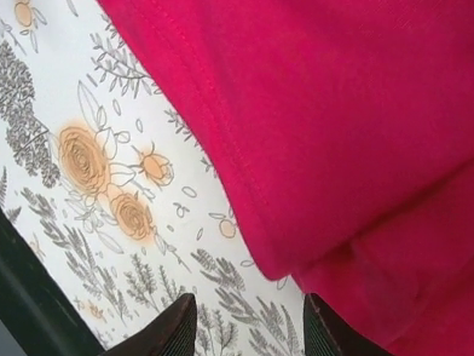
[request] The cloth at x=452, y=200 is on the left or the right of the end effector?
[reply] right
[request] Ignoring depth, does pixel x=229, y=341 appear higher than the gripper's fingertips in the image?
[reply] no
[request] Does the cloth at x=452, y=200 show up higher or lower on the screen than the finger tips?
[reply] higher
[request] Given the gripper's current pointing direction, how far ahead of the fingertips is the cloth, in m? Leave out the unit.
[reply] 0.013
